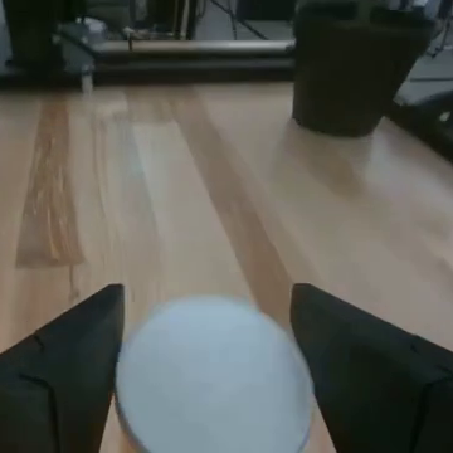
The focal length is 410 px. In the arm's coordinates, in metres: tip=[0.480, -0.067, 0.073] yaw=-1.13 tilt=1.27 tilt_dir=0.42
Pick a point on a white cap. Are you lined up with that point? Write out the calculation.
White cap: pixel (209, 365)
Spot straight below the gripper: (180, 448)
Offset right in the image ≈ -0.003 m
Offset up in the image ≈ -0.024 m (measured in the arm's xy plane; from this camera angle, the point appears above the landing spot)
Image right, in the arm's axes = (cos(yaw), sin(yaw)) = (cos(-1.13), sin(-1.13)) = (0.427, -0.904)
Image up, in the arm's axes = (-sin(yaw), cos(yaw)) = (0.904, 0.427)
Move = offset right × image right + offset up × image up = -0.003 × (0.427, -0.904) + (-0.024) × (0.904, 0.427) = (-0.023, -0.008) m
Goal = tip + move = (0.480, -0.067) + (-0.023, -0.008) = (0.457, -0.075) m
Length of the move = √((-0.023)² + (-0.008)²) = 0.024 m
Lined up (within 0.02 m)? 0.024 ≥ 0.02, so no
